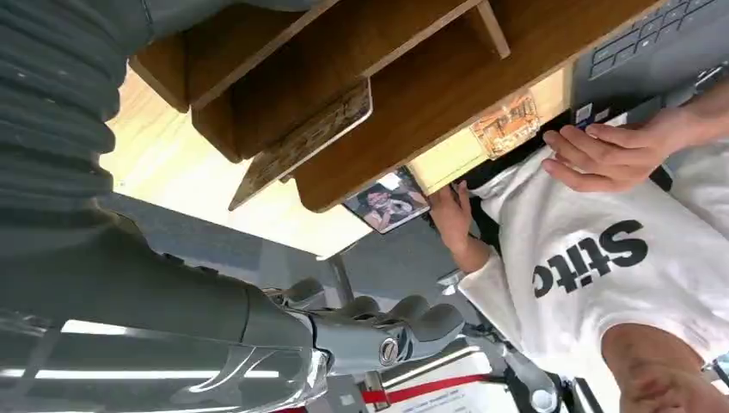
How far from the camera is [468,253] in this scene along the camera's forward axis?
2.962 ft

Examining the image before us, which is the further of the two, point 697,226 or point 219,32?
point 697,226

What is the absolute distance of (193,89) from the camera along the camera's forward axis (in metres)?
0.14

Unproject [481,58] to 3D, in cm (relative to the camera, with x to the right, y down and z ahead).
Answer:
(4.6, -6.0, 14.6)

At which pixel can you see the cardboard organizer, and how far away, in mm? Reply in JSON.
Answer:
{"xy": [412, 104], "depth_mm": 153}

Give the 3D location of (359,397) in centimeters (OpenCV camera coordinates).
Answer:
(-1.7, 63.7, 125.6)

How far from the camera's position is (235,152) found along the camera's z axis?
153mm

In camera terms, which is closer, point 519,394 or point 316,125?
point 316,125

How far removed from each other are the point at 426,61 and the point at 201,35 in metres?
0.09

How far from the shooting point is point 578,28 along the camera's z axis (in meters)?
0.13

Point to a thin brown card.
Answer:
(302, 142)

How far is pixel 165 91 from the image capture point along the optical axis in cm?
13.0

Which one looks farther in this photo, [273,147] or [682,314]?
[682,314]

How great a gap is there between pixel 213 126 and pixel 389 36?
0.08 metres

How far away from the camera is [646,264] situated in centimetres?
65.8

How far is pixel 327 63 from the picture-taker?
0.472ft

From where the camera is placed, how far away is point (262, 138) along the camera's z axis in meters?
0.15

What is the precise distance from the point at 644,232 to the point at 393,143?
715 mm

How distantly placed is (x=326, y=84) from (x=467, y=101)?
54 mm
